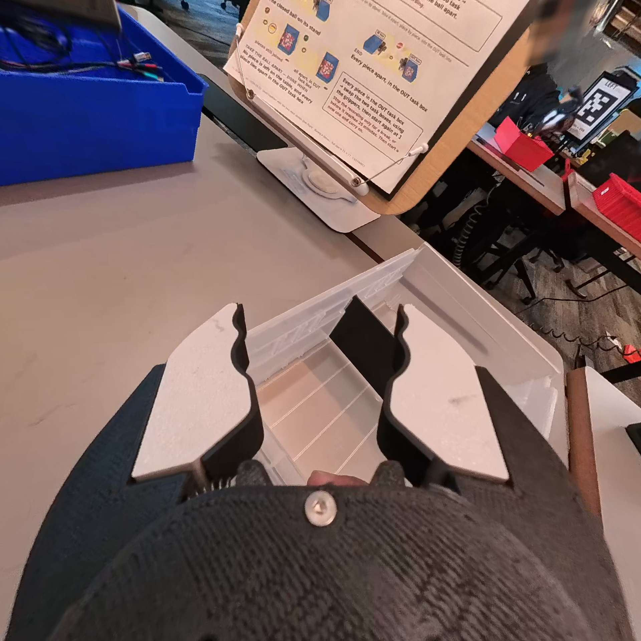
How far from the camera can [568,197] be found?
4.703 feet

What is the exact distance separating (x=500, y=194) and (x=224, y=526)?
169.4cm

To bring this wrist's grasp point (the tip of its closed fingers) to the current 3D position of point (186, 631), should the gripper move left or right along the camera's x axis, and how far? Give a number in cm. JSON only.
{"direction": "left", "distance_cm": 1.9}

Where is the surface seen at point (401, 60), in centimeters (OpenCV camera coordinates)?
(9.7, -30.8, 31.9)

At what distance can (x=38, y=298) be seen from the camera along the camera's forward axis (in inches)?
9.06

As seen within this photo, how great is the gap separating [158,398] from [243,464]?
0.03 m

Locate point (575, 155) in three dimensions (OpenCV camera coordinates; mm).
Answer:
(2446, -1587, 2580)

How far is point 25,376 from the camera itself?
199mm

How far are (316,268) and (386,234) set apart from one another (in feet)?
0.68

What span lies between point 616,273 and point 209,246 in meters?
1.81

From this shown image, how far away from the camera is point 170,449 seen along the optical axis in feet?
0.21

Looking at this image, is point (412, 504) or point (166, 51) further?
point (166, 51)

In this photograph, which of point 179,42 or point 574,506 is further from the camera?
point 179,42

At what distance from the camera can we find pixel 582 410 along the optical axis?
17.49 inches

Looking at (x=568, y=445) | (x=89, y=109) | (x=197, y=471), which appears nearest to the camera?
(x=197, y=471)

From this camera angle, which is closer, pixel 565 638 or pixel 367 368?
pixel 565 638

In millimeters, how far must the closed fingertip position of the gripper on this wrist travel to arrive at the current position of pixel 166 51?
441

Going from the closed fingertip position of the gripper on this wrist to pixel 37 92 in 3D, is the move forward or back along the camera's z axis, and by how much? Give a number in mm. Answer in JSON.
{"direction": "forward", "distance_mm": 87}

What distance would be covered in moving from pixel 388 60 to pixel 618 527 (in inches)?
24.61

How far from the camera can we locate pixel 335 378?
300 millimetres

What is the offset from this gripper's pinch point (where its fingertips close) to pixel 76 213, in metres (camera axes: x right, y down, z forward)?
(-0.260, -0.106, 0.142)

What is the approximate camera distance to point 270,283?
1.118 ft

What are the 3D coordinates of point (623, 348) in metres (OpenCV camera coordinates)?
(2.791, 0.254, 2.477)

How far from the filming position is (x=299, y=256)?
1.274 feet

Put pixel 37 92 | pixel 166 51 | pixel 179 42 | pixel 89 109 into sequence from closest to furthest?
pixel 37 92
pixel 89 109
pixel 166 51
pixel 179 42

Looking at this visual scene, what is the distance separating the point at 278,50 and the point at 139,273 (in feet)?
1.11

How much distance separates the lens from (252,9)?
355 mm
